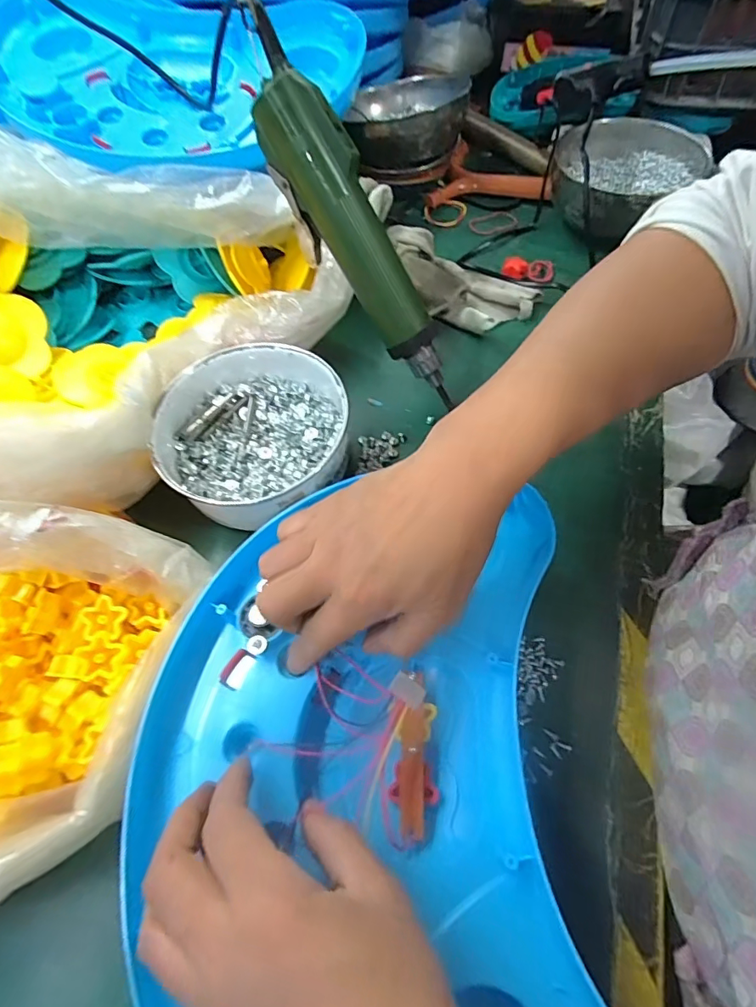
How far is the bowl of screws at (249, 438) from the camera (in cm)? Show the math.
Edges: (150, 438), (347, 438)
Physical span parallel to the image plane ≈ 15.0 cm
Span in the image = 347 - 150 = 197 px
Focal length ≈ 480 px
Distance = focal length * physical span / span in the image = 480 * 15.0 / 197 = 36.5 cm
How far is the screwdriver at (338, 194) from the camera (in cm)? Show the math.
Edges: (246, 1), (452, 407)
Physical span parallel to the image plane ≈ 32.7 cm
Span in the image = sqrt((452 - 246)^2 + (407 - 1)^2) = 455 px
Distance = focal length * physical span / span in the image = 480 * 32.7 / 455 = 34.5 cm
